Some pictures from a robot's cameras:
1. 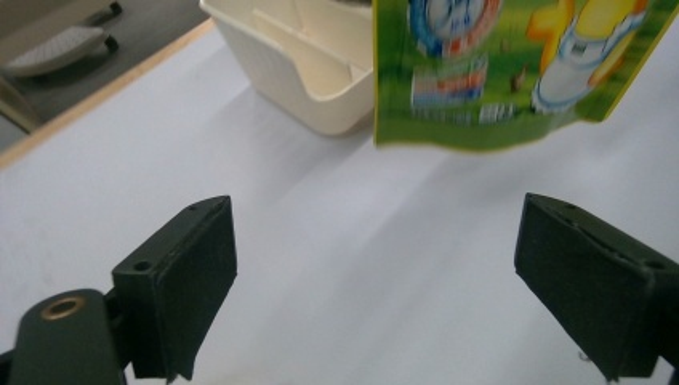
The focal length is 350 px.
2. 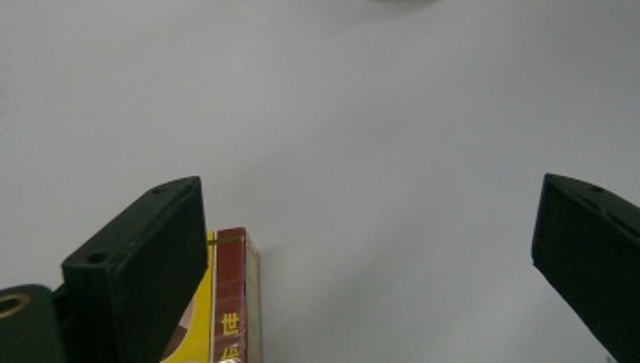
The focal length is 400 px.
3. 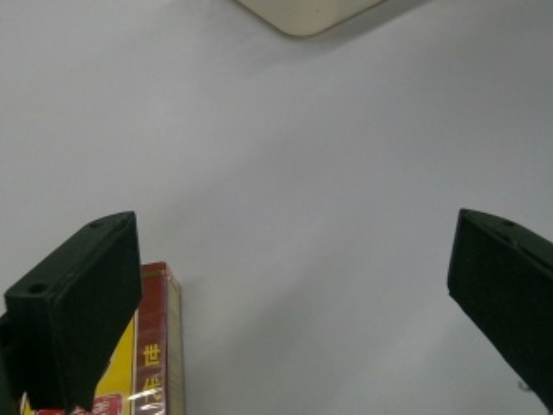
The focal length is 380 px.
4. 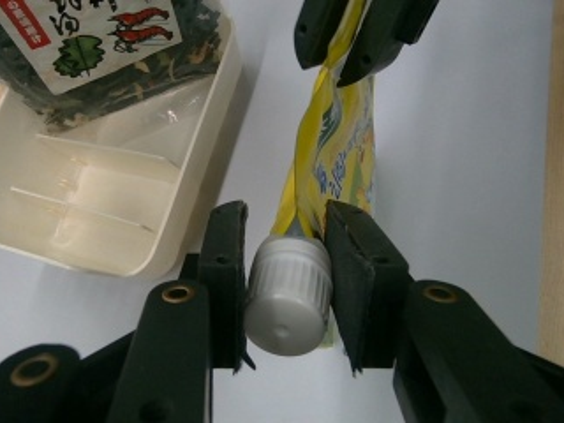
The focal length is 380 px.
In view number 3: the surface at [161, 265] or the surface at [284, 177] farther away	the surface at [284, 177]
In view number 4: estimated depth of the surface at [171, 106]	33.8 centimeters
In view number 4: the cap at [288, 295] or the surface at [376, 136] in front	the cap at [288, 295]
